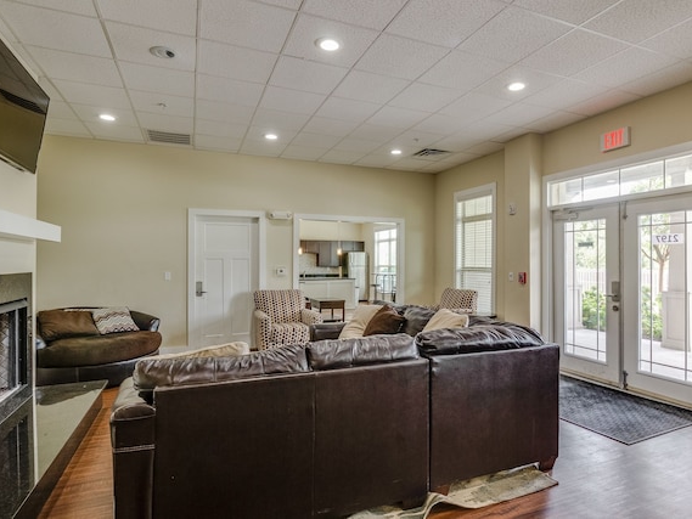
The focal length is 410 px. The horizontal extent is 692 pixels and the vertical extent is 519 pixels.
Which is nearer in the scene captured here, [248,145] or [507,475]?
[507,475]

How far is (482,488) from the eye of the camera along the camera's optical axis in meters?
2.41

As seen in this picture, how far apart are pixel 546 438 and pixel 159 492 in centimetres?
222

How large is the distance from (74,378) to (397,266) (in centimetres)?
485

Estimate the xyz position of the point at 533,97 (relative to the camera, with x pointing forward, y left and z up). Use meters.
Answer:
(3.99, -1.83, 1.58)

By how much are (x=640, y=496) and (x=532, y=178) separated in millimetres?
3688

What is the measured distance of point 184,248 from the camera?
575 cm

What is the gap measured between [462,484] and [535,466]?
0.56 metres

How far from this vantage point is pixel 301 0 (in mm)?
2514

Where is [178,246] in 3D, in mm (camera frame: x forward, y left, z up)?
(5719, 2354, 188)

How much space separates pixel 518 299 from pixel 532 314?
26cm

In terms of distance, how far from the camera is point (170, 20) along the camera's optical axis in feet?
8.87

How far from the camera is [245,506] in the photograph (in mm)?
1883

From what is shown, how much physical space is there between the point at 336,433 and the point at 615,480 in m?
1.81

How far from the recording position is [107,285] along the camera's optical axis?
5384mm

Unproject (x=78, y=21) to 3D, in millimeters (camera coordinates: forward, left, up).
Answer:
(2712, 1781, 1586)

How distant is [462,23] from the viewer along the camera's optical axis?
275 cm

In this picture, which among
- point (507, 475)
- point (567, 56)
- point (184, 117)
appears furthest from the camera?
point (184, 117)

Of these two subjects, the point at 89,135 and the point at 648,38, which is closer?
the point at 648,38

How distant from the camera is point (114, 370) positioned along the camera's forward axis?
4.28 metres

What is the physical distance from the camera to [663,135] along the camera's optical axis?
385 centimetres

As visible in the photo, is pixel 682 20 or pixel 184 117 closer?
pixel 682 20

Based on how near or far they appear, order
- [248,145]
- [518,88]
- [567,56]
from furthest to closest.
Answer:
[248,145] → [518,88] → [567,56]
